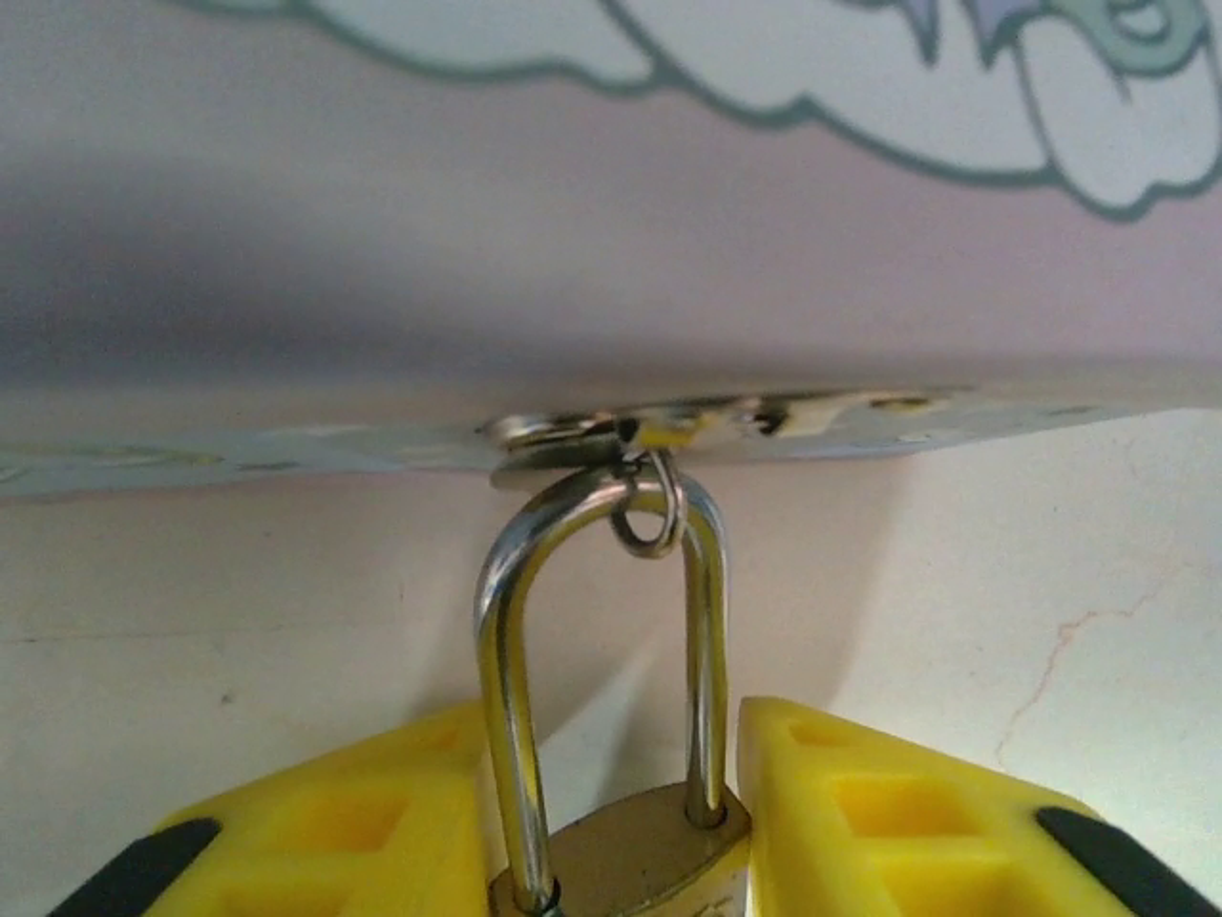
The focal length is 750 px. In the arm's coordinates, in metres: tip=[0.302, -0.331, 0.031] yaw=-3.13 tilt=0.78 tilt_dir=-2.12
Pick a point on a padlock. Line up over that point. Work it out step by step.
Padlock: at (621, 870)
Where the gripper would land: (594, 721)
Offset right in the picture ≈ -0.007 m (measured in the arm's xy plane; from this camera angle, the point appears right of the landing spot)
Offset up in the picture ≈ -0.011 m
Picture right, in the arm's axes = (cos(yaw), sin(yaw)) = (cos(-3.13), sin(-3.13)) = (-1.000, -0.012)
Picture up, in the arm's axes = (-sin(yaw), cos(yaw)) = (0.012, -1.000)
Move = offset right × picture right + offset up × picture up = -0.007 × (-1.000, -0.012) + (-0.011) × (0.012, -1.000) = (0.007, 0.011) m
Target = tip + move = (0.302, -0.331) + (0.007, 0.011) = (0.309, -0.320) m
Length of the move = √(0.007² + 0.011²) = 0.013 m
Lined up to begin with (within 0.02 m)? 0.013 < 0.02, so yes
